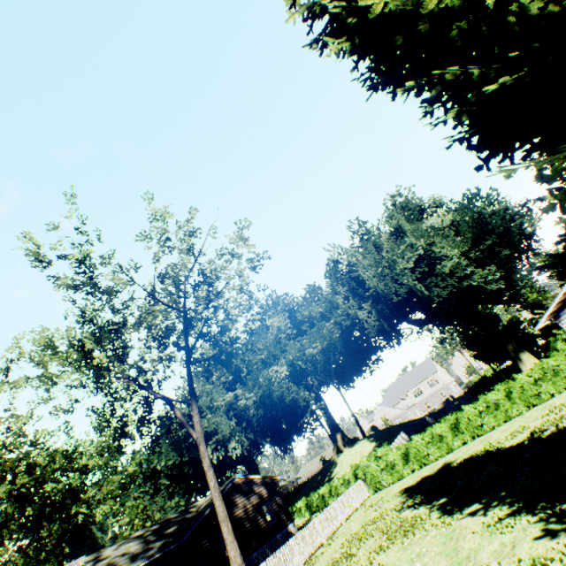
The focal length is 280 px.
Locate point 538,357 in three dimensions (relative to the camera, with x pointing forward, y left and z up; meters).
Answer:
(39.22, -35.36, -10.36)

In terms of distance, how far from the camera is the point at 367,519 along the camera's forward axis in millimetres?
17062

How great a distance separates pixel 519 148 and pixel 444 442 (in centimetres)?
2110

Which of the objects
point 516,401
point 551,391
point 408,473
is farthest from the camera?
point 408,473

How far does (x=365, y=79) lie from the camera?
1124 centimetres

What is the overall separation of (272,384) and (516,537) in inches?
1181

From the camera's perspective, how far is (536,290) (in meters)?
41.6

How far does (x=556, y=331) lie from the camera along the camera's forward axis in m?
39.1

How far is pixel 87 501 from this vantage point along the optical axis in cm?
3294

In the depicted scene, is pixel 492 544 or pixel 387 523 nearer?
pixel 492 544

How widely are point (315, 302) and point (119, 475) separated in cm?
4035

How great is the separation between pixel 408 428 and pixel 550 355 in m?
22.2

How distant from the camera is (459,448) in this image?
1991cm

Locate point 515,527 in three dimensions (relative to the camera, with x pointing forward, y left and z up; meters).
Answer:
(7.44, -6.10, -6.43)

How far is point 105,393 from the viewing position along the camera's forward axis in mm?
22203

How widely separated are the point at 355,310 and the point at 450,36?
1192 inches

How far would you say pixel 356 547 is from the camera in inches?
521

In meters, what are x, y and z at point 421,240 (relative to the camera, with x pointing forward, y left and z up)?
(26.38, -12.90, 3.92)

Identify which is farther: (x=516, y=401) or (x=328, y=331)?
(x=328, y=331)

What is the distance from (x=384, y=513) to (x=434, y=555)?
8.83 metres

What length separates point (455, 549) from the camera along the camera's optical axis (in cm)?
819

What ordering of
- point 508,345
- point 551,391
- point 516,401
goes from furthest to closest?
point 508,345 > point 516,401 > point 551,391

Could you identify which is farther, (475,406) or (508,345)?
(508,345)
